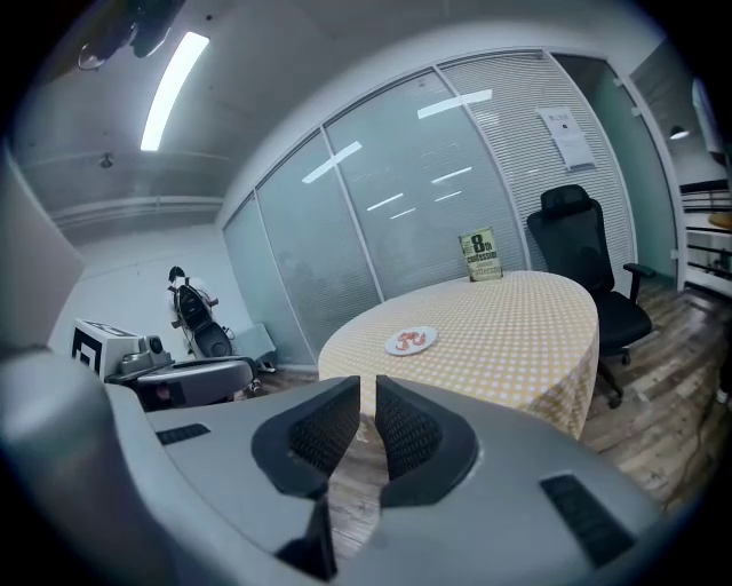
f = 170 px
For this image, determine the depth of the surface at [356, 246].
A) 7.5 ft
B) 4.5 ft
B

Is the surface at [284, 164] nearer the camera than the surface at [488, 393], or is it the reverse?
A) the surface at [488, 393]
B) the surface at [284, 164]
A

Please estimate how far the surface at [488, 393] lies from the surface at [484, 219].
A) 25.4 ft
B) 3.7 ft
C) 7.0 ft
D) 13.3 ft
B

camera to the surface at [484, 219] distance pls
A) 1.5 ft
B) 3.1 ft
B

